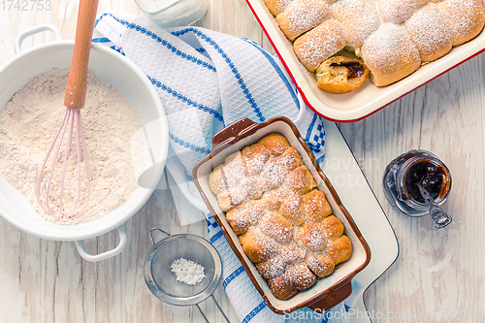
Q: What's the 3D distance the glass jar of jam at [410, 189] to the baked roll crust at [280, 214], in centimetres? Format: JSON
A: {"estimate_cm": 16.6}
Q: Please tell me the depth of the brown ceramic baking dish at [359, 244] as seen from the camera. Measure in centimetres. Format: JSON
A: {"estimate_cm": 55.0}
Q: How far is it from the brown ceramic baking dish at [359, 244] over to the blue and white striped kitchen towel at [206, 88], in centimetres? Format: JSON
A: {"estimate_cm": 27.3}
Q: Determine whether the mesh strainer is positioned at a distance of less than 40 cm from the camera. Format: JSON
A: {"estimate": false}
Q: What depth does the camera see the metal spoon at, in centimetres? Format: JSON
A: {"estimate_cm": 55.7}
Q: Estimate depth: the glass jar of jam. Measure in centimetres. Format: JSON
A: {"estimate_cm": 57.4}
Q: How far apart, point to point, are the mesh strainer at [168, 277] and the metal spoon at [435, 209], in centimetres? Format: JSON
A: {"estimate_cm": 35.1}
